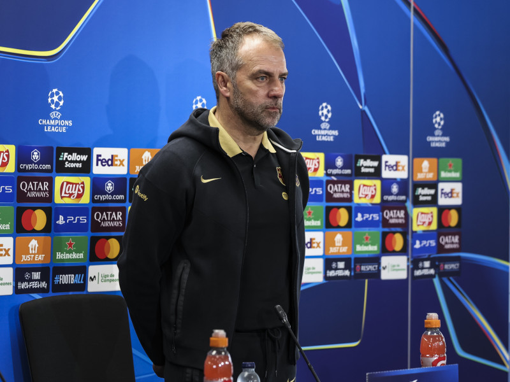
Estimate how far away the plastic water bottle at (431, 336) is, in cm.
380.5
